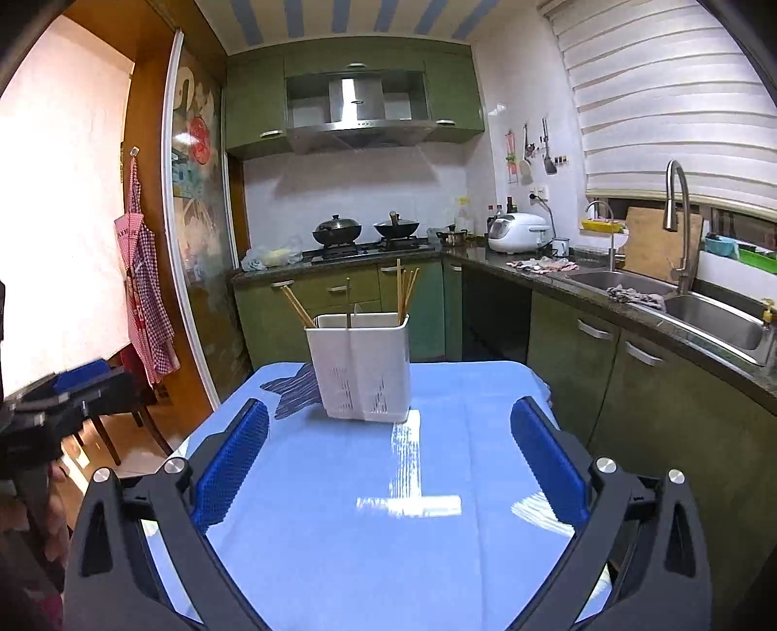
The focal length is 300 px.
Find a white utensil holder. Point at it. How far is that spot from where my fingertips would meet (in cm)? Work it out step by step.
Where the fingertips would meet: at (388, 402), depth ≈ 12.9 cm
White utensil holder: at (363, 362), depth ≈ 41.2 cm
Ahead = object depth - fingertip depth = 41.2 - 12.9 = 28.3 cm
Right of the fingertips ≈ -3.3 cm
Down from the fingertips ≈ 2.2 cm
Distance = √(ahead² + right² + down²) = √(28.3² + (-3.3)² + 2.2²) = 28.6 cm
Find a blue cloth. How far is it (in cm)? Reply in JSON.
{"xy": [346, 529], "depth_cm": 26.5}
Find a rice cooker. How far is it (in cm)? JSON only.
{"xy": [514, 233], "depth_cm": 137.0}
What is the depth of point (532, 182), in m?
1.517
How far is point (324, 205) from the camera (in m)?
2.069
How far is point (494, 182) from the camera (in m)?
1.799
